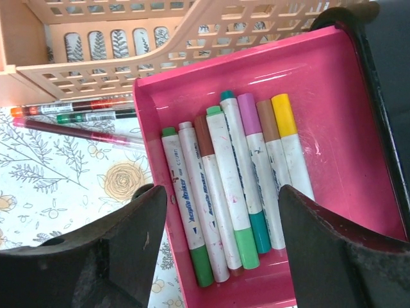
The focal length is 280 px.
1. fingertips to the tray at (341, 115), forward component along the approach axis only?
around 7.2 centimetres
2. How far sideways must you move the gripper to be aligned with the tray at (341, 115)?
8.7 centimetres right
